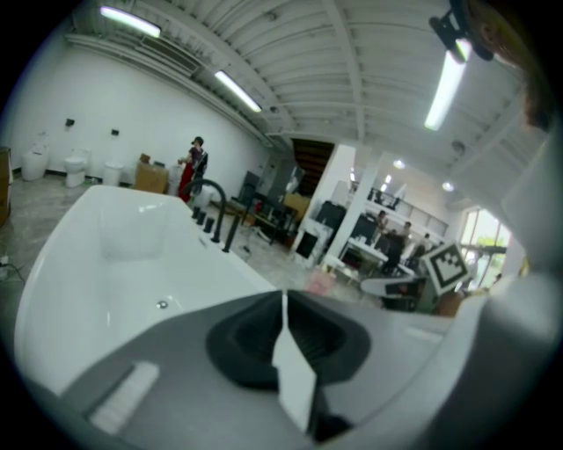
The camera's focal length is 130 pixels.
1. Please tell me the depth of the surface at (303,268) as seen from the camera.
approximately 216.6 cm
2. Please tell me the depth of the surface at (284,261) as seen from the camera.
approximately 213.1 cm
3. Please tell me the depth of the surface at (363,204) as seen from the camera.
approximately 223.9 cm
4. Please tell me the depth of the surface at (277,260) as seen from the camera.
approximately 207.0 cm
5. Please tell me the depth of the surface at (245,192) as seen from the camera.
approximately 448.6 cm
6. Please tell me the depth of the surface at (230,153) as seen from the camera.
approximately 358.0 cm
